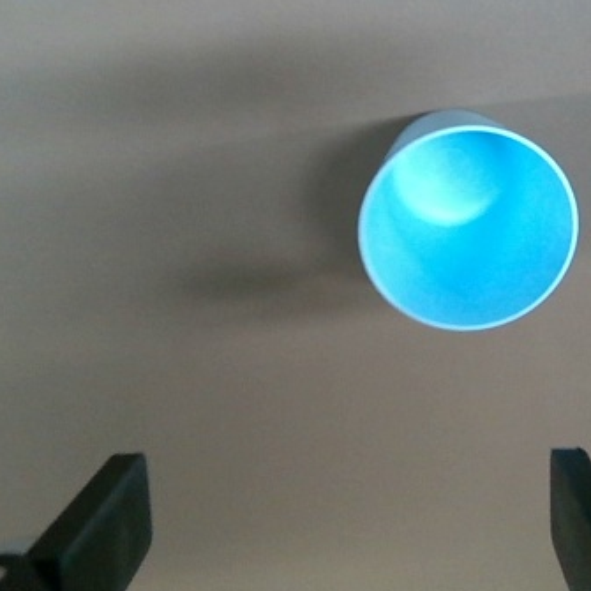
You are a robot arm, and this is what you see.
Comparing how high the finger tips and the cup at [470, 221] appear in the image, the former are lower.
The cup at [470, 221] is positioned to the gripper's right.
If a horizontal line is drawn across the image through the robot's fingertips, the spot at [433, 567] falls below it.
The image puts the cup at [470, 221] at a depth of 31.3 cm.
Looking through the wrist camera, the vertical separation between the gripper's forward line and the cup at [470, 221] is 3.7 cm up.
